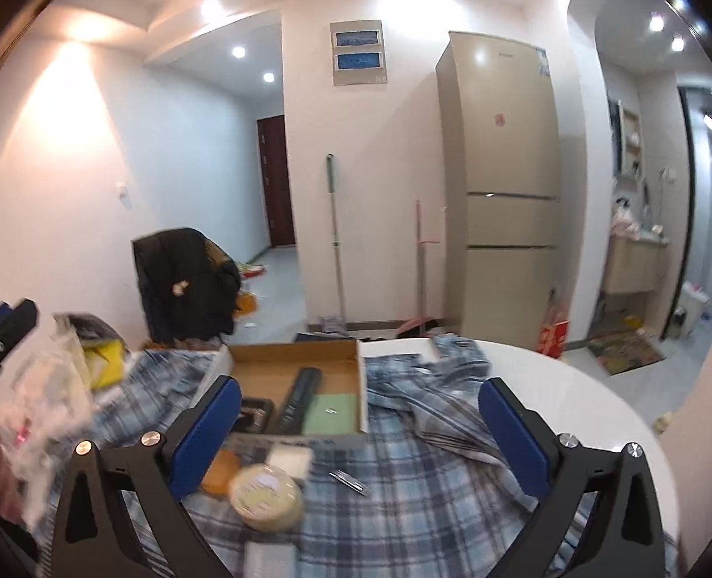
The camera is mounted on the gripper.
Can you tell if point <164, 292> is closer to the camera than point <359, 456>?
[1] Yes
[2] No
[2] No
Which has the lower depth value, point <382, 343> or point <481, 135>?
[1] point <382, 343>
[2] point <481, 135>
[1] point <382, 343>
Tell which is farther away: point <285, 338> or point <201, 274>.
[1] point <201, 274>
[2] point <285, 338>
[2] point <285, 338>
distance camera point <299, 331>
[1] 2.07 m
[2] 3.81 m
[3] 12.92 m
[4] 7.01 m
[1] 2.07 m
